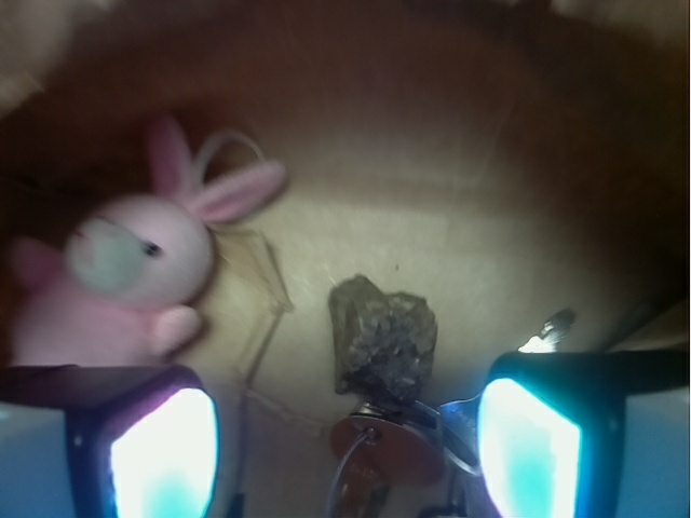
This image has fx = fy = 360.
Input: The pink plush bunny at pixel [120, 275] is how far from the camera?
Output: 89 millimeters
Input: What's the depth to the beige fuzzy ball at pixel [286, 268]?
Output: not in this picture
